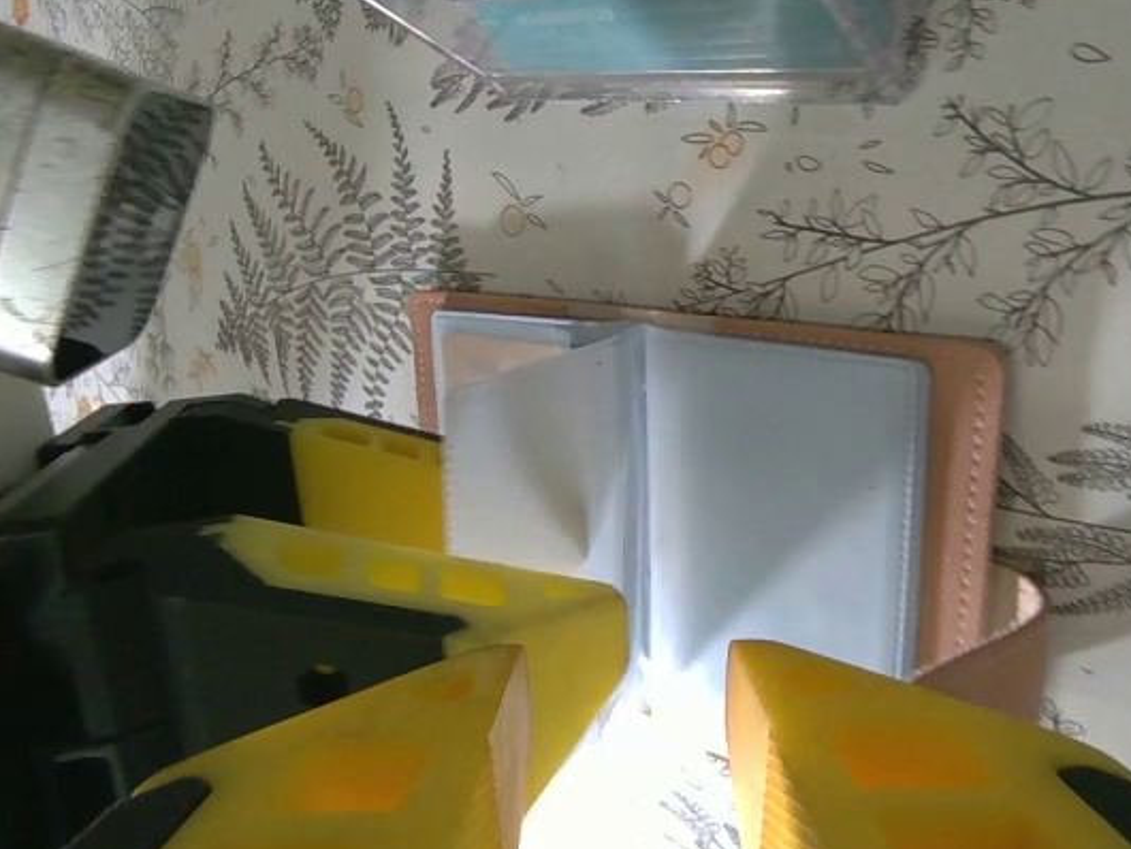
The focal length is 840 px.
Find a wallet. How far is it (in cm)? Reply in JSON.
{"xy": [771, 478], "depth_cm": 17.0}
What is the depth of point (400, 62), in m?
0.232
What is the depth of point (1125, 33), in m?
0.127
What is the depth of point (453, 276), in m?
0.233
